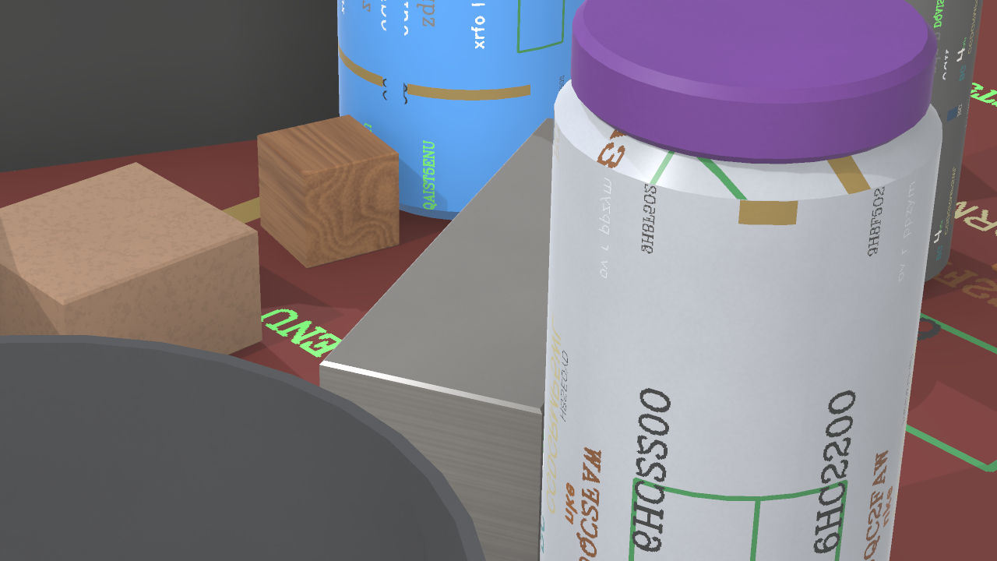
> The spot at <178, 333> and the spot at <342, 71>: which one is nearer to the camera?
The spot at <178, 333>
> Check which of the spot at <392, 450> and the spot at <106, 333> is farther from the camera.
The spot at <106, 333>
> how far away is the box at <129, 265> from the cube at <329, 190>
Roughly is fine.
86 mm
